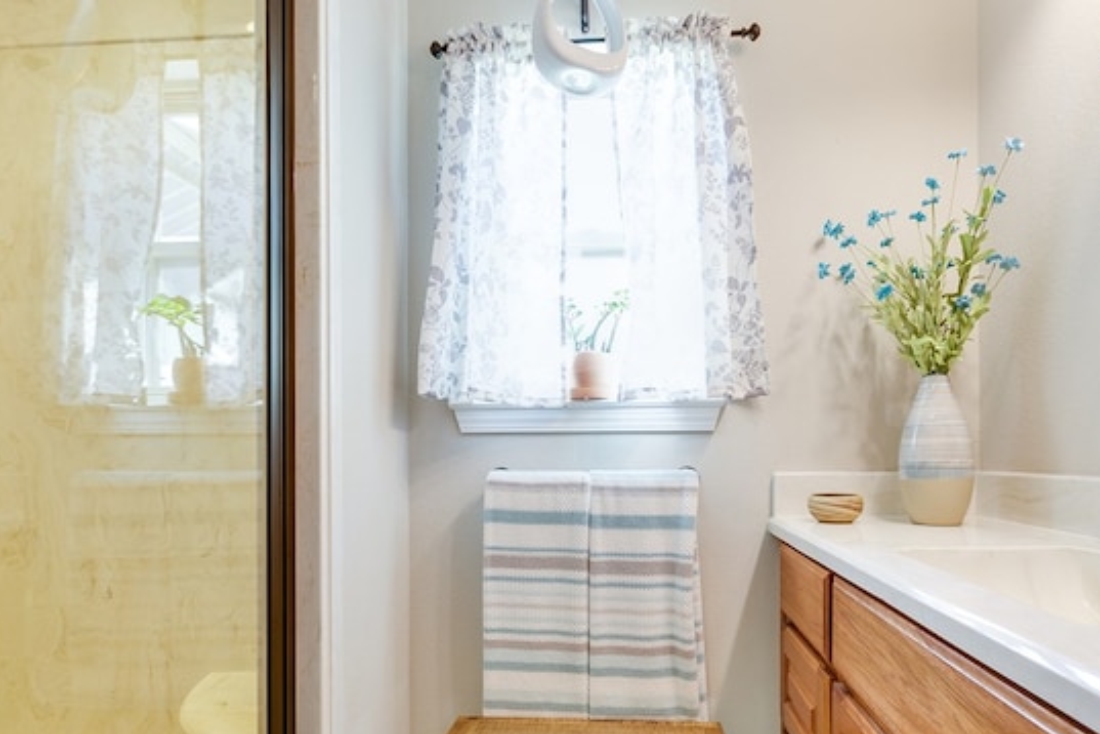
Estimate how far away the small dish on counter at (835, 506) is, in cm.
143.9
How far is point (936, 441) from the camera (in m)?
1.422
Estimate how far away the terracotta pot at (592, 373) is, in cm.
155.7
